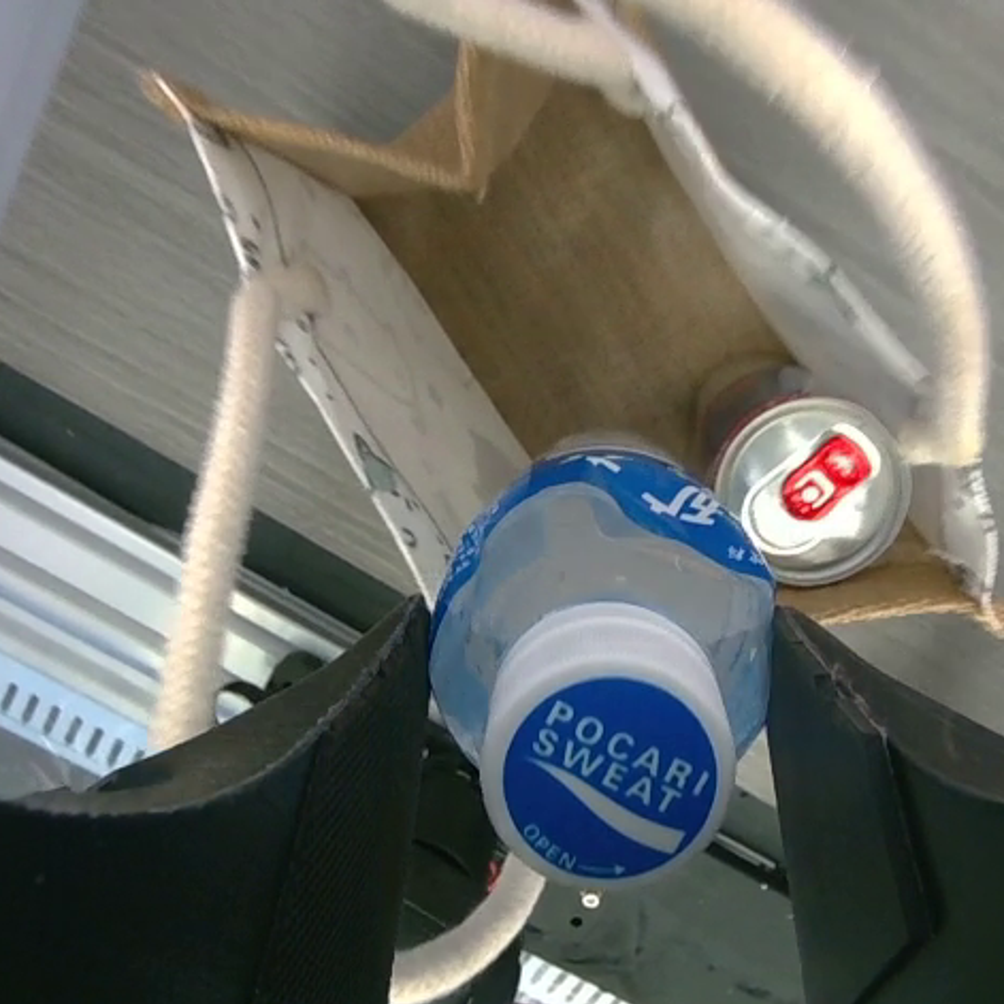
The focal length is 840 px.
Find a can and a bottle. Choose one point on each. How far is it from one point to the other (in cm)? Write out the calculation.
Can: at (806, 467), depth: about 22.2 cm
Bottle: at (608, 602), depth: about 11.2 cm
Difference across the image: about 5.6 cm
Depth difference = 22.2 - 11.2 = 11.0 cm
Total distance = sqrt(difference across the image^2 + depth difference^2) = sqrt(5.6^2 + 11.0^2) = 12.3 cm
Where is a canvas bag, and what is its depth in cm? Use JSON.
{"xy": [542, 265], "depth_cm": 33.9}
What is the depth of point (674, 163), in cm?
32.2
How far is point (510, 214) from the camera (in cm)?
33.3
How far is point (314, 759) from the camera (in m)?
0.082
